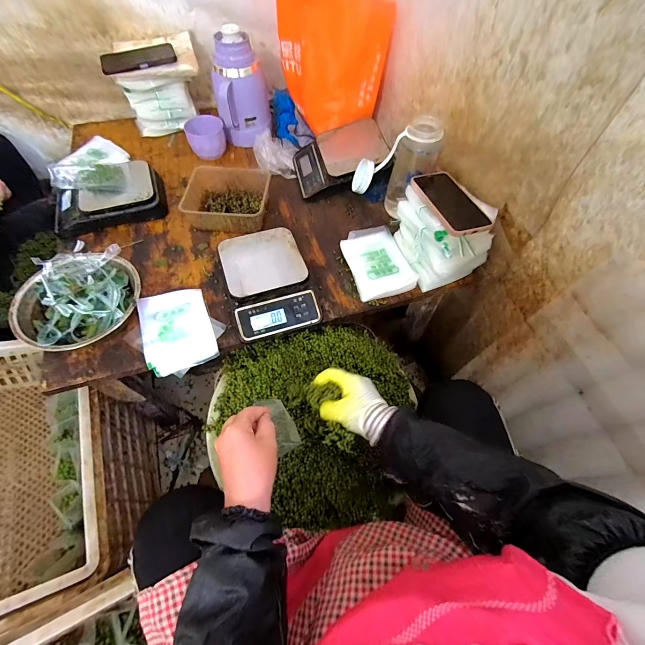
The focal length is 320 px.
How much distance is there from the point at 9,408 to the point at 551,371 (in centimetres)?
108.0

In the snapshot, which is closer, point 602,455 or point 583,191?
point 583,191

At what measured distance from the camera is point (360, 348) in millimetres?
589

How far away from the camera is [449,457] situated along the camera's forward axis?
0.381 metres

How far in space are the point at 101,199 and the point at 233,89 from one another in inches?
15.33

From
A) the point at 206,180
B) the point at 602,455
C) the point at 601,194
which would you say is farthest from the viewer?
the point at 206,180

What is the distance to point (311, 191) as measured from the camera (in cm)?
73.8

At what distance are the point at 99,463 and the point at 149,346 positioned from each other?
261 millimetres

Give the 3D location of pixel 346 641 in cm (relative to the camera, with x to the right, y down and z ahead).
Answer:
(1.6, 21.8, 21.9)

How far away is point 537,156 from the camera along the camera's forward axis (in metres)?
0.469

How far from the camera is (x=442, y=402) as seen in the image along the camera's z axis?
1.701 ft

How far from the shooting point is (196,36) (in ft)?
2.649

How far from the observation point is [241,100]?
766 mm

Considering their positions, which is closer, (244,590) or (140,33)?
(244,590)

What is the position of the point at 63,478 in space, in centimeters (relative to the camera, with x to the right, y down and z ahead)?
(-49.2, 29.6, 60.9)

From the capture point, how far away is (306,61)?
0.714m

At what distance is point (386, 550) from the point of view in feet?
1.233

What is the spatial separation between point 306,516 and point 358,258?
46.4 cm

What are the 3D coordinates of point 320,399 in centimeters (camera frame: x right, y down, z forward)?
(-0.2, 11.4, 47.6)

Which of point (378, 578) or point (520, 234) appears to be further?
point (520, 234)

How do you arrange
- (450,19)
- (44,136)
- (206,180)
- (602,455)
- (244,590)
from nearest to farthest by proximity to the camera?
(244,590), (602,455), (450,19), (206,180), (44,136)

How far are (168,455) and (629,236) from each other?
1.013m
